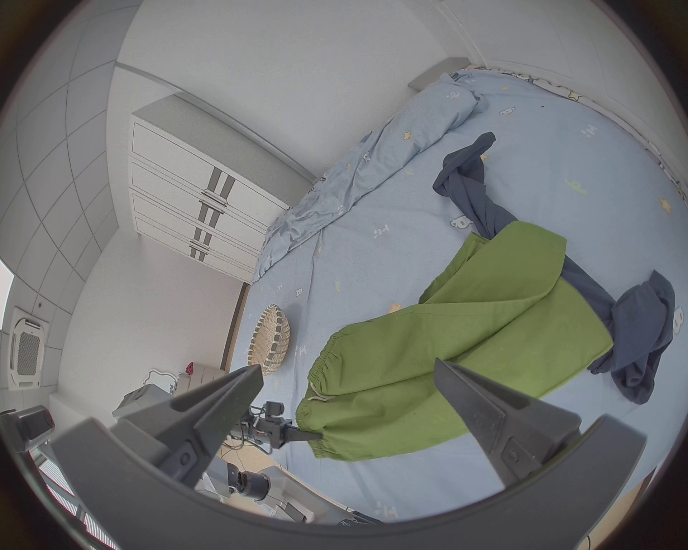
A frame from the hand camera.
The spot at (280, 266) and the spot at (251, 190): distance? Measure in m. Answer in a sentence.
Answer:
The Euclidean distance from the spot at (280, 266) to the spot at (251, 190) measures 0.711 metres.
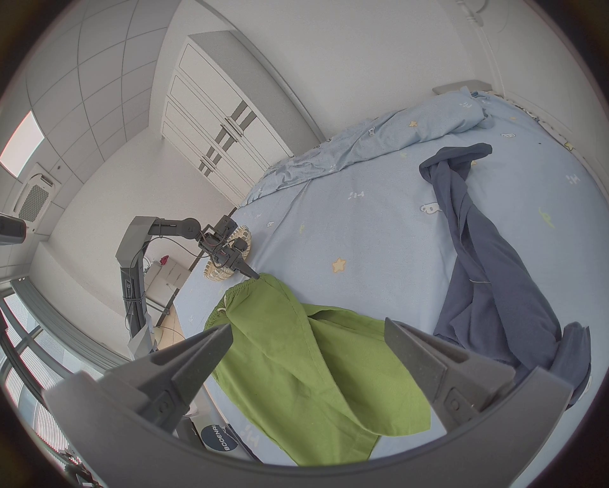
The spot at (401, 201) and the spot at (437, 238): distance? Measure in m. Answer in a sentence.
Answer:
The Euclidean distance from the spot at (401, 201) to the spot at (437, 238) measures 0.140 metres.
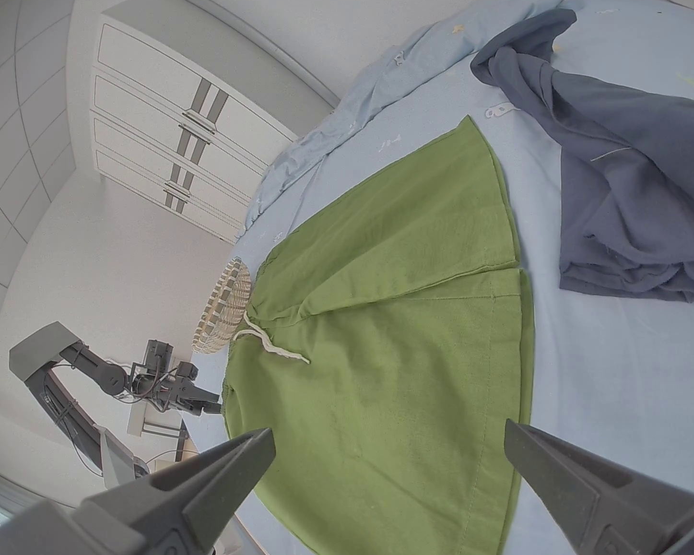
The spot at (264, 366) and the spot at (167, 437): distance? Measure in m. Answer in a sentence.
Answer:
The Euclidean distance from the spot at (264, 366) to the spot at (167, 437) measures 3.550 metres.
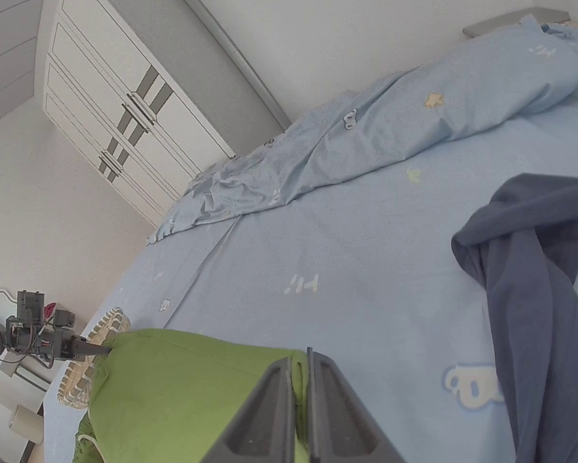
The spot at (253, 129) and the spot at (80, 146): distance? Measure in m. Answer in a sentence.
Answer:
The Euclidean distance from the spot at (253, 129) to the spot at (80, 146) measures 1.712 metres.
